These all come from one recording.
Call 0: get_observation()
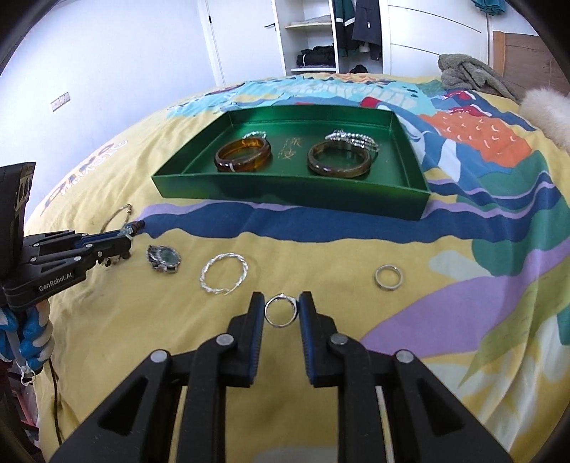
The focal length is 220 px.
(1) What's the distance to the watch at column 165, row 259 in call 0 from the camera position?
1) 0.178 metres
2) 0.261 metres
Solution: 1)
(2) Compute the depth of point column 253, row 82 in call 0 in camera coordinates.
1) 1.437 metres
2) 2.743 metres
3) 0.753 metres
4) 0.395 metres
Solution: 3)
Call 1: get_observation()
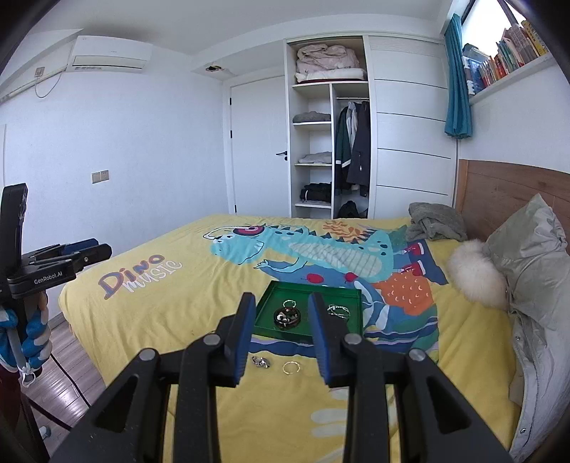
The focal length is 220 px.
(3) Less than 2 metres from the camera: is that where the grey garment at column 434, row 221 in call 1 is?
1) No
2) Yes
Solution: 2)
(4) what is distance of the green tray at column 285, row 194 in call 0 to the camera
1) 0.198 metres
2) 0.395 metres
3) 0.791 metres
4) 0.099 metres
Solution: 1)
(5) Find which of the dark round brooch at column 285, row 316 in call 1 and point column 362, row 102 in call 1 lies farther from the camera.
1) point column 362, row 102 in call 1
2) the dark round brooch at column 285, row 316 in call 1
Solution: 1)
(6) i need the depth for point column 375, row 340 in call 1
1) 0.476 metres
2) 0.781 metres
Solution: 1)
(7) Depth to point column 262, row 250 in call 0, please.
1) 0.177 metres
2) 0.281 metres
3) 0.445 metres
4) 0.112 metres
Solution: 1)
